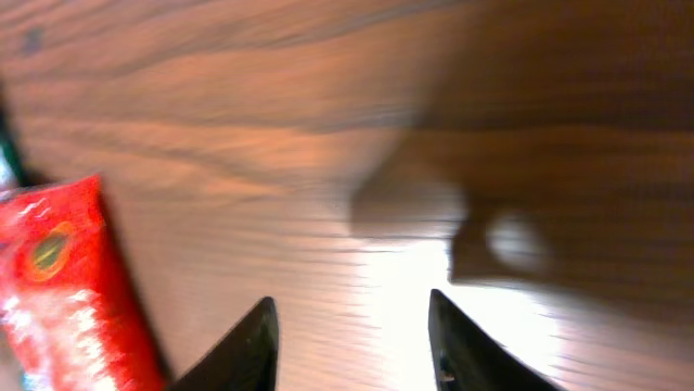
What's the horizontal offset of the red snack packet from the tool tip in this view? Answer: 141mm to the left
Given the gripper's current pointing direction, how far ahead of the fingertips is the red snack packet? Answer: 64mm
